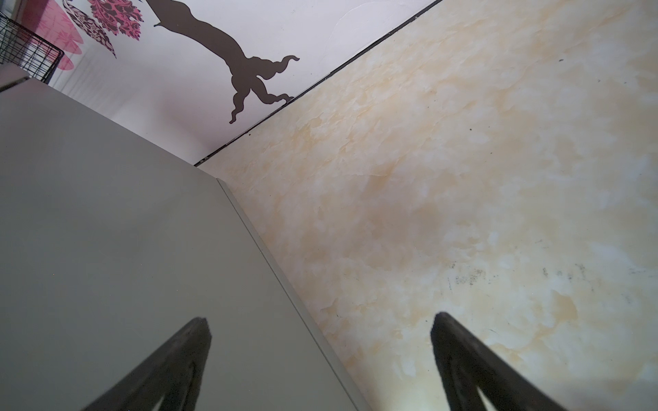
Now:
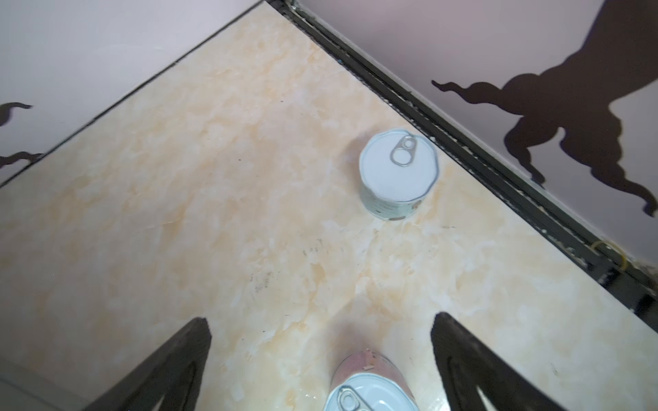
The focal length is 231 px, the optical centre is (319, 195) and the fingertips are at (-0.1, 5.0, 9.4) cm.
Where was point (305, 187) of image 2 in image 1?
[572, 187]
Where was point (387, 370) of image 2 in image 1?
out of view
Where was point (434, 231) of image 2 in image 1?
out of view
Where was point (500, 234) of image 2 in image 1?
out of view
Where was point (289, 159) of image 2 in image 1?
[553, 141]
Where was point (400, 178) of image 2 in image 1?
out of view
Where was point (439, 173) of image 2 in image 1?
out of view
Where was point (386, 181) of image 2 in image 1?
out of view
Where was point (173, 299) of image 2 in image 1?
[365, 244]
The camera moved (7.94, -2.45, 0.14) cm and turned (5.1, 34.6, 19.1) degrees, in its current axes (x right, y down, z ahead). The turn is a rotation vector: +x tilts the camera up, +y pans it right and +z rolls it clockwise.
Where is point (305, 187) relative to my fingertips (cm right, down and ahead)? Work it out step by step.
Match in image 1: (572, 187)
Lens distortion: small
Corrected for the turn = (572, 187) rotated by (-5.1, -34.6, -19.1) degrees = (366, 169)
Disparity in x = 366 - 305 = 61 px
Pixels from centre = 366 - 319 = 47 px
Depth = (focal length · move right - pixels from centre · move ahead) / disparity = (231 · 7.94 - 47 · 0.14) / 61 = (1834.14 - 6.58) / 61 = 1827.56 / 61 = 30.0 cm
Right of the camera = (x - centre x) · depth / focal length = (305 - 319) · 30.0 / 231 = -1.8 cm
Down from the camera = (y - centre y) · depth / focal length = (187 - 195) · 30.0 / 231 = -1.0 cm
Offset = (right, down, depth) - fingertips = (-1.8, -1.0, 30.0) - (-0.1, 5.0, 9.4) = (-1.7, -6.0, 20.6) cm
Is that point where the fingertips would close? no
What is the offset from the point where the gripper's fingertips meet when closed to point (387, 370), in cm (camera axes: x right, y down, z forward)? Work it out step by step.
Match in image 1: out of view, so can't triangulate
Depth ≈ 18.4 cm
Right of the camera ≈ 5.4 cm
Down from the camera ≈ 13.1 cm
Offset = (right, down, depth) - fingertips = (5.4, 13.1, 18.4) - (-0.1, 5.0, 9.4) = (5.5, 8.1, 9.0) cm
Is that point where the fingertips would close? no
